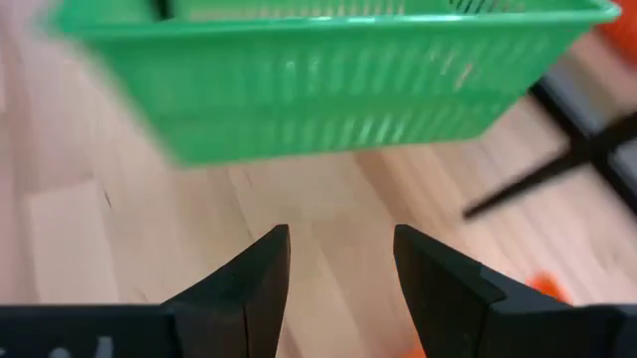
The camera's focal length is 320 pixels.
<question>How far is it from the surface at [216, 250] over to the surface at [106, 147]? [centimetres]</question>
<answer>Straight line: 11.9 cm.</answer>
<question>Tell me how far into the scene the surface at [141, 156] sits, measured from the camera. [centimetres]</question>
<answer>Somewhere near 25.3 cm.</answer>
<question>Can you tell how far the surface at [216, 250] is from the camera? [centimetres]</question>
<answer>Its depth is about 23.6 cm.</answer>
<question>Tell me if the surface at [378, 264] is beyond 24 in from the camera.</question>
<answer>nope</answer>
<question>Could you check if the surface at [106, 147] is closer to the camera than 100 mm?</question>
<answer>nope</answer>
